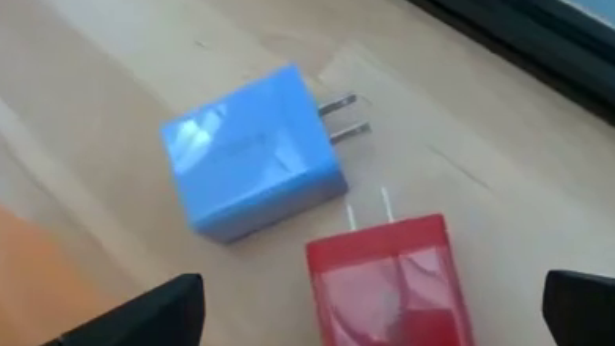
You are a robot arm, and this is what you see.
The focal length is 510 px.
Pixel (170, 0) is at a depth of 0.247 m.
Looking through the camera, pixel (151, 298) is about 0.093 m away.
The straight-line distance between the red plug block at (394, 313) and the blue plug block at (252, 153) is 0.072 m.
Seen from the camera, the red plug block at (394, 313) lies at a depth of 0.151 m.
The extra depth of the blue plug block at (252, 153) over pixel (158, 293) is 0.085 m.
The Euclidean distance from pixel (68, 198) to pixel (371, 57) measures 0.141 m.
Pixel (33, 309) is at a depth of 0.206 m.
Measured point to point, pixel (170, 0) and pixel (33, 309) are 0.148 m apart.
